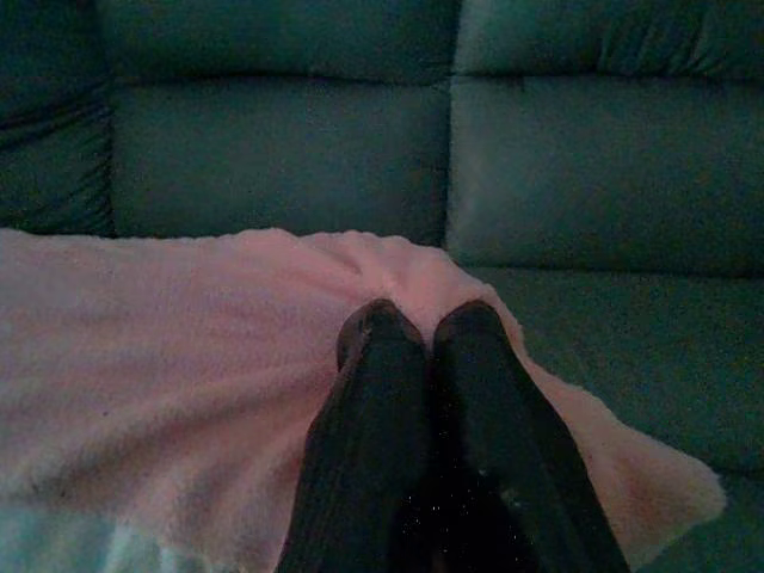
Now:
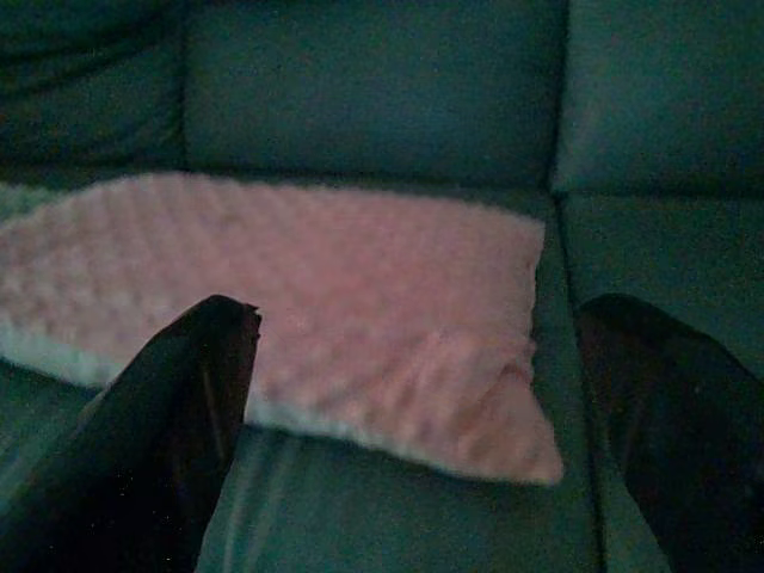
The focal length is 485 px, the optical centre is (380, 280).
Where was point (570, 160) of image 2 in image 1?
[458, 242]
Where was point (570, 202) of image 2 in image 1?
hidden
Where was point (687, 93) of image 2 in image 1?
[540, 195]
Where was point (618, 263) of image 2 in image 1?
hidden
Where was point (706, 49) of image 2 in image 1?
[552, 164]
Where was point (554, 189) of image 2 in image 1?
hidden
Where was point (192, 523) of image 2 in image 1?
on the gripper
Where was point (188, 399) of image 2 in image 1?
on the gripper
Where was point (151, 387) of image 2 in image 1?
on the gripper
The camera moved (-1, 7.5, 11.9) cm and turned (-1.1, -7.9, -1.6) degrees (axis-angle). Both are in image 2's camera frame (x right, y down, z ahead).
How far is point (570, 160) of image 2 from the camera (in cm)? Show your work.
Match in image 1: (458, 242)
Lens distortion: small
Without the rotation = (458, 242) rotated by (1.1, 7.9, 1.6) degrees = (530, 234)
Shift in y = 234 − 160 = 74 px
Pixels from centre = 234 − 280 = -46 px
Depth = (focal length × move down − pixels from centre × move ahead) / shift = (485 × 7.5 − (-46) × 11.9) / 74 = (3637.5 − (-547.4)) / 74 = 4184.9 / 74 = 56.6 cm
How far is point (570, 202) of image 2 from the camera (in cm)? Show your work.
Match in image 1: hidden, so can't triangulate
Estimated depth ≈ 53.4 cm
